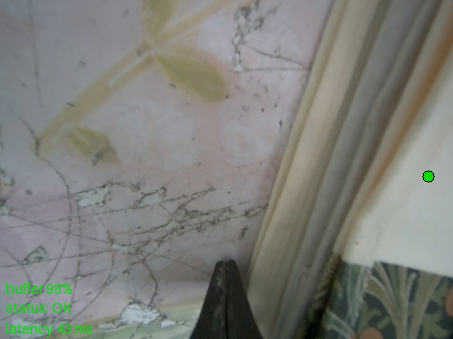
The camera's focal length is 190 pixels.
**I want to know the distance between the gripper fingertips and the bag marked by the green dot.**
About 9.1 cm.

